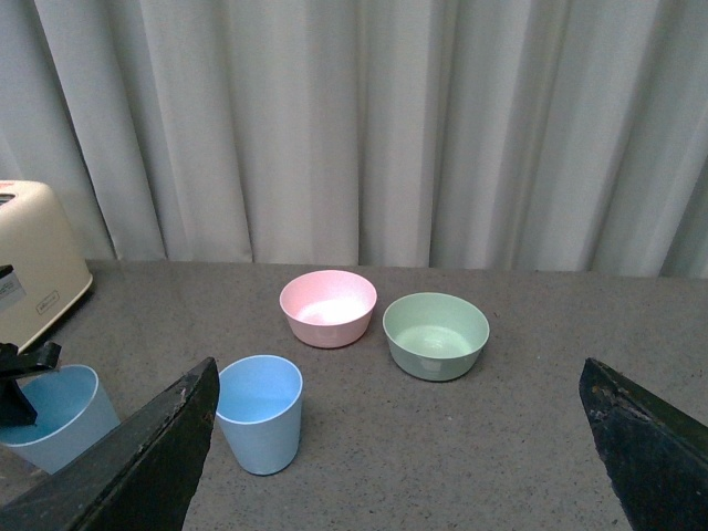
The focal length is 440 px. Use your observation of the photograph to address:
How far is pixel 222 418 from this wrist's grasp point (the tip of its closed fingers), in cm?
28.0

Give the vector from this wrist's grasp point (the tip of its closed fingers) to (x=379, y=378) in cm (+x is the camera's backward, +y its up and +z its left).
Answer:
(-38.8, -9.7, -2.0)

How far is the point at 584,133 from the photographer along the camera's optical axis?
0.605 m

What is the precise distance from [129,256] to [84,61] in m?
0.299

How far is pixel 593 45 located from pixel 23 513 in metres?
0.687

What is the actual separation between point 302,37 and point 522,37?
0.269 metres

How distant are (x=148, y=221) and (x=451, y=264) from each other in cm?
48.9

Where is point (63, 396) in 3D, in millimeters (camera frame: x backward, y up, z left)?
(-390, -113, 260)

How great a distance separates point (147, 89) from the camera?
0.590 meters

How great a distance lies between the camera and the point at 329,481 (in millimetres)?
381

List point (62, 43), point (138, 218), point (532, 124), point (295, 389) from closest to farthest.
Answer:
point (295, 389) < point (62, 43) < point (532, 124) < point (138, 218)

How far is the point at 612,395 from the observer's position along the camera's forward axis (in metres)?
0.088

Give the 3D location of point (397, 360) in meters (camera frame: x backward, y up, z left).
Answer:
(-0.489, -0.099, -0.047)

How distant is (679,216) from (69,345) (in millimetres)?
848

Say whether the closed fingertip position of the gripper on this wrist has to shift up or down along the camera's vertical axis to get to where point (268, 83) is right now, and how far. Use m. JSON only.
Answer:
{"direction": "up", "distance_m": 0.268}

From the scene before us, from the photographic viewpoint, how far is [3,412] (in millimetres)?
340

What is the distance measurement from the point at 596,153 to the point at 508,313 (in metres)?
0.255

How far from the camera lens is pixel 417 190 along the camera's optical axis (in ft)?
2.100

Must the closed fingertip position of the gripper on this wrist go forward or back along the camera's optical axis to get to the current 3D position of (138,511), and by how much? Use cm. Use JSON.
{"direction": "back", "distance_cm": 3.1}

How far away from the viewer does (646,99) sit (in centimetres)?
58.7

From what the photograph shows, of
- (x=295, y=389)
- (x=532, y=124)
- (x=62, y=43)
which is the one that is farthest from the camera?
(x=532, y=124)

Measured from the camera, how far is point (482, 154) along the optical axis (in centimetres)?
63.0

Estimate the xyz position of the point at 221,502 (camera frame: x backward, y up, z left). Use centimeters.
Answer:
(-36.5, -19.4, 11.1)

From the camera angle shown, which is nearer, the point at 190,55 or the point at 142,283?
the point at 190,55

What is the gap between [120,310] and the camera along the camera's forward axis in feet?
1.974

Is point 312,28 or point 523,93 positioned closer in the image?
point 312,28
